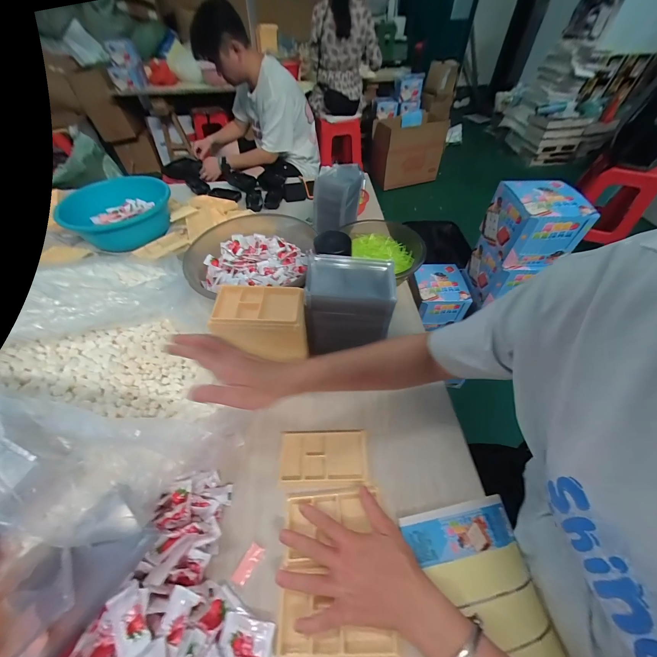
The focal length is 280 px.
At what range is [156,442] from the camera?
1.103 ft

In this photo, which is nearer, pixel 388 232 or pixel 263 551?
pixel 263 551

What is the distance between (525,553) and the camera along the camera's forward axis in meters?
0.371

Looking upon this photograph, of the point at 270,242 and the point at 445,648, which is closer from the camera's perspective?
the point at 445,648

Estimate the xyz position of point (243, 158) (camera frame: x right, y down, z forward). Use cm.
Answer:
(-46.1, -92.5, 150.5)

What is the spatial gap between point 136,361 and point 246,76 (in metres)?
1.582

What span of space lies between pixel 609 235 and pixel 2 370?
9.093ft

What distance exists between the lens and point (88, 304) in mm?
424

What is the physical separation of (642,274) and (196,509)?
0.513 metres

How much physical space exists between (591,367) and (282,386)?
28.7 cm

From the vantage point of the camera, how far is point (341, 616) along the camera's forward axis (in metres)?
0.298

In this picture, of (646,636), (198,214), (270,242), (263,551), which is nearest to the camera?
(646,636)

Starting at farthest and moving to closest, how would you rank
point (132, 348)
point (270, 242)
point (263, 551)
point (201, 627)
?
point (270, 242), point (132, 348), point (263, 551), point (201, 627)

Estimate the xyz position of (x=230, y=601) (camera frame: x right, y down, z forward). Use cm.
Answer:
(-11.5, 32.1, 32.5)

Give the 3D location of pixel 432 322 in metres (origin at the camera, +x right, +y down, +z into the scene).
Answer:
(0.323, -0.020, 0.865)

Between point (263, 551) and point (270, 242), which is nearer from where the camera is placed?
point (263, 551)

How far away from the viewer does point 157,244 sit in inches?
30.03

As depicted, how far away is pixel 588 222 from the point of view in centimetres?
61.6

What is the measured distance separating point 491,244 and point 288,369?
2.259 feet

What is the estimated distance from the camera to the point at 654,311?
0.182 metres

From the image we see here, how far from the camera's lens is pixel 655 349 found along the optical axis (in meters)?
0.184

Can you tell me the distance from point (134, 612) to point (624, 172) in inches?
108.83

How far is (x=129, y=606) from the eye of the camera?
29.0 cm
